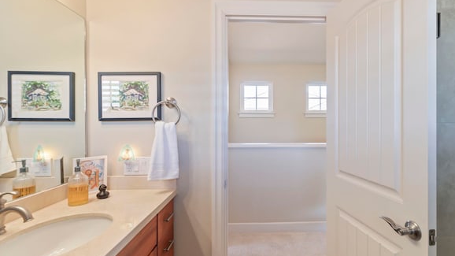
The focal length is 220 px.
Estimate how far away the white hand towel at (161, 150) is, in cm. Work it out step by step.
Opposite edges: (162, 121), (162, 180)
True span ≈ 35.5 cm
Span in the image = 180 - 121 = 59 px
Depth = focal length × true span / span in the image = 220 × 35.5 / 59 = 132.4 cm
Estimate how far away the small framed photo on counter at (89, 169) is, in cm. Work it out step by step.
Opposite edges: (90, 156), (90, 191)
True span ≈ 21.1 cm
Span in the image = 191 - 156 = 35 px
Depth = focal length × true span / span in the image = 220 × 21.1 / 35 = 132.6 cm
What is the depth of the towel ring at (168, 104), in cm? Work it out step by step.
Opposite edges: (151, 113), (181, 113)
True span ≈ 18.9 cm
Span in the image = 181 - 151 = 30 px
Depth = focal length × true span / span in the image = 220 × 18.9 / 30 = 138.6 cm
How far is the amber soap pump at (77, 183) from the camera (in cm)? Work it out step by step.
Opposite edges: (78, 165), (77, 205)
True span ≈ 20.8 cm
Span in the image = √((78 - 77)² + (205 - 165)²) = 40 px
Depth = focal length × true span / span in the image = 220 × 20.8 / 40 = 114.4 cm
